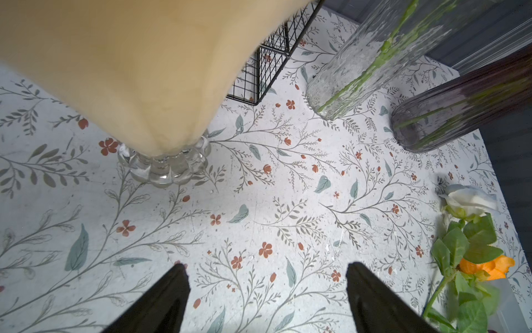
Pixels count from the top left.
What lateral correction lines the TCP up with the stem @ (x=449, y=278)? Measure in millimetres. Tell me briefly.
The off-center distance of the stem @ (x=449, y=278) from the gripper centerline is 289 millimetres right.
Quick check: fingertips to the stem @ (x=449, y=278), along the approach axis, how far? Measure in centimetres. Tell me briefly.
The remaining forward travel before the fingers are even with the stem @ (x=449, y=278) is 12.3 centimetres.
